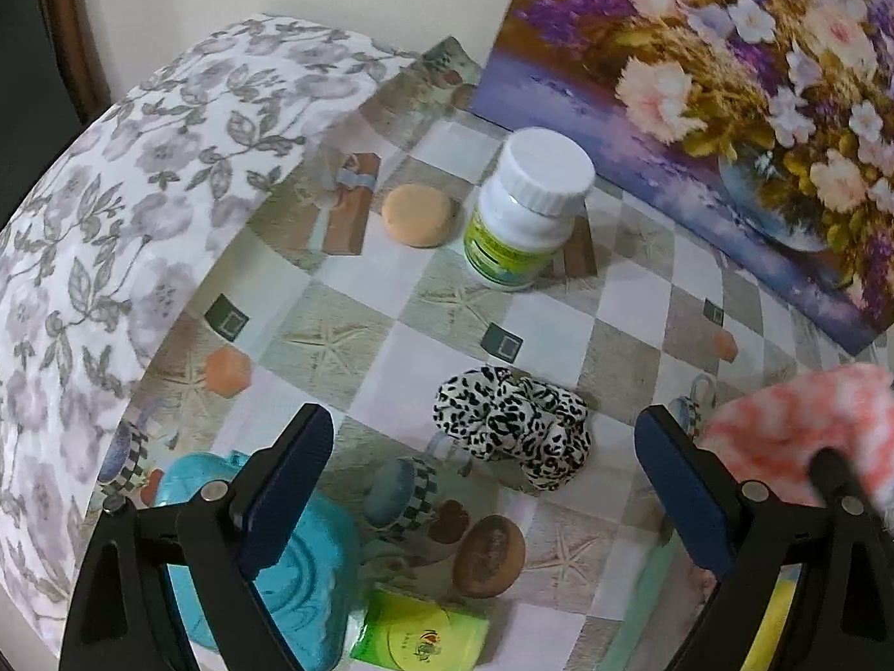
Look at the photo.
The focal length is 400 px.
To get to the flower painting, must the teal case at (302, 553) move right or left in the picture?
Right.
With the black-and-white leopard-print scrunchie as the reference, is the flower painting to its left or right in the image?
Right.
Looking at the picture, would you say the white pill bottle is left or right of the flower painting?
Left.
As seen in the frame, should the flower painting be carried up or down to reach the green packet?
Down.
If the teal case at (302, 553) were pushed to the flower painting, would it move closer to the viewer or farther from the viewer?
Farther.
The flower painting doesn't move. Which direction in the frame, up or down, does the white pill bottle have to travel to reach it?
Up.
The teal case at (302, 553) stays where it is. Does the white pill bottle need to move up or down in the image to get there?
Down.
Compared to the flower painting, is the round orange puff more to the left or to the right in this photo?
Left.
